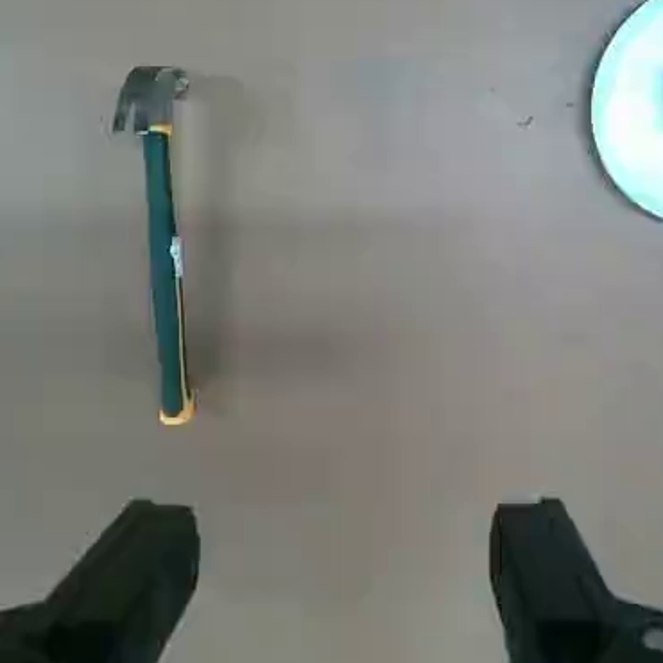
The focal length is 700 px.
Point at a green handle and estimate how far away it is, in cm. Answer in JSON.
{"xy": [165, 260], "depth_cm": 52.1}
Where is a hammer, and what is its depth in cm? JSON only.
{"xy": [149, 90], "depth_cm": 46.7}
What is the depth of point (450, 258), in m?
0.569
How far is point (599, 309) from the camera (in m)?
0.574
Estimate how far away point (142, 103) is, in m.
0.465
